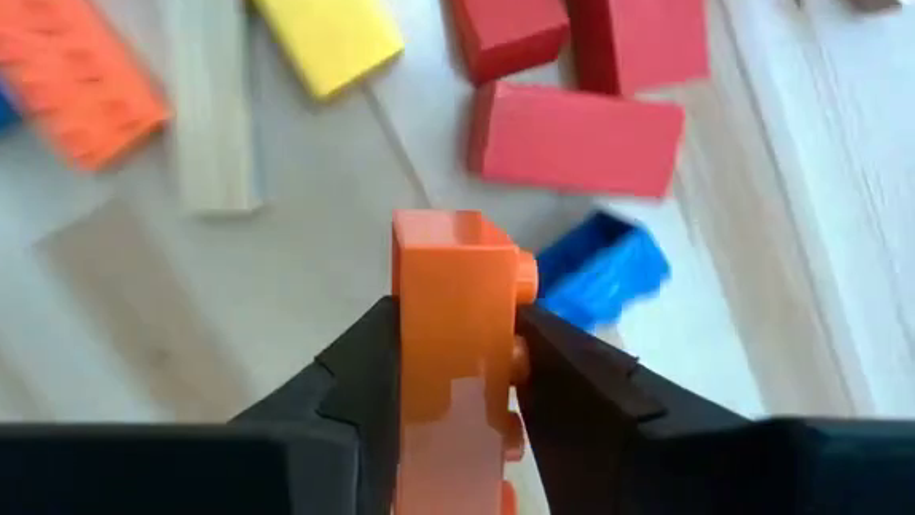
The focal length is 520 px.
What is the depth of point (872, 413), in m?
0.222
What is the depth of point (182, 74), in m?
0.153
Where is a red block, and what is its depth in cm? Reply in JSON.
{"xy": [558, 139], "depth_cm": 15.1}
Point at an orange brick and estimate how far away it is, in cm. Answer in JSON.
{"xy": [62, 61], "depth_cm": 14.4}
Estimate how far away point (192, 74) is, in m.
0.154
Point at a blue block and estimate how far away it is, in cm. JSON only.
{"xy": [604, 267], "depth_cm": 16.0}
